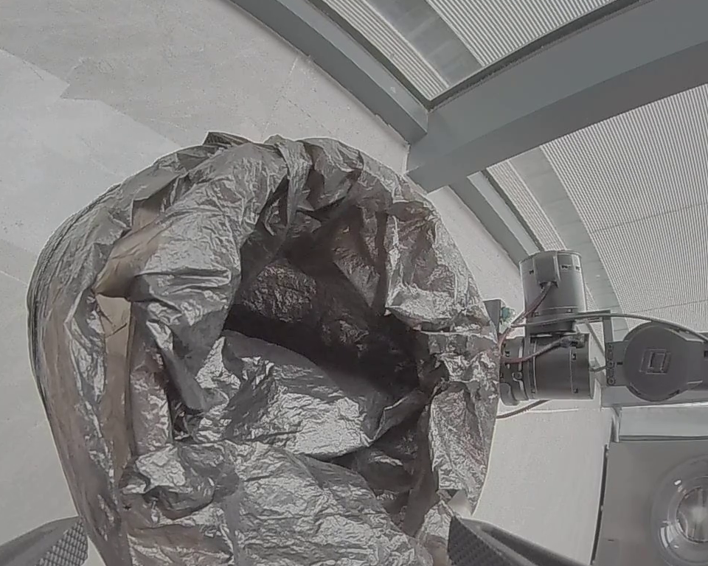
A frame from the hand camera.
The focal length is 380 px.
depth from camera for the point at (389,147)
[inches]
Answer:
27 inches.
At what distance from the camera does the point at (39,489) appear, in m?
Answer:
0.21 meters.
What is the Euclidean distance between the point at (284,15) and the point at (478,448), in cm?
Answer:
62 centimeters.
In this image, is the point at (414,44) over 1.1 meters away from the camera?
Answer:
No.
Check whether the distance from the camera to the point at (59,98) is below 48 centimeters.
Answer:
Yes.
